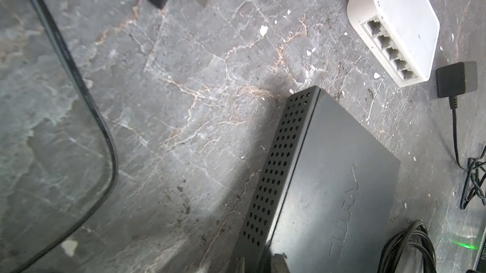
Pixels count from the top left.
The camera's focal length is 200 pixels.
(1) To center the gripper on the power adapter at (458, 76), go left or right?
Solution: right
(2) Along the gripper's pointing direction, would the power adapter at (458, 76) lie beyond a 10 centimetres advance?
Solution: yes
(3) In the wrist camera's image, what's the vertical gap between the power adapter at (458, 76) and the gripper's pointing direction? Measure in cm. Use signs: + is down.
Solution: -6.1
